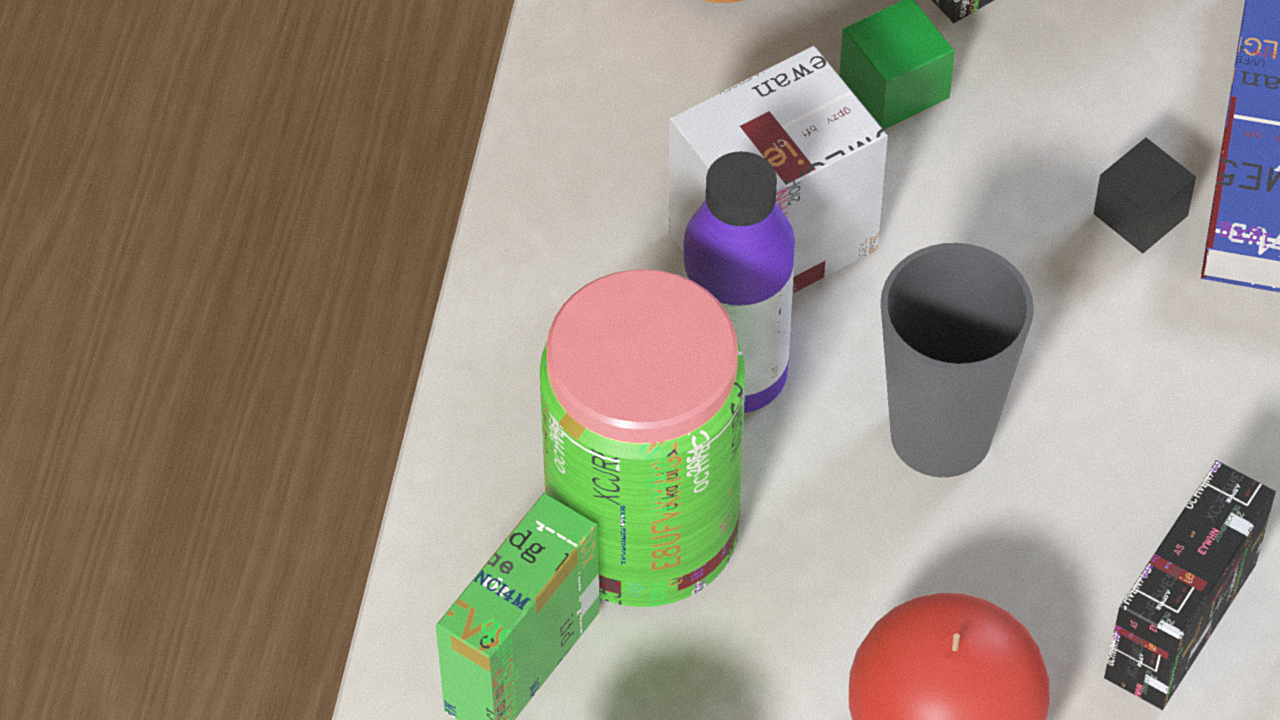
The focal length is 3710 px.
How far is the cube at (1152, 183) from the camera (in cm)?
173.4
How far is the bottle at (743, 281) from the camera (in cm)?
162.1
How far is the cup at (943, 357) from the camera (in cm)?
166.4
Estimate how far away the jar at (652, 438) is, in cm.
154.0
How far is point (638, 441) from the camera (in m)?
1.507
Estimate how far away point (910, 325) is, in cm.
163.1
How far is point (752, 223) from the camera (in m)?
1.569
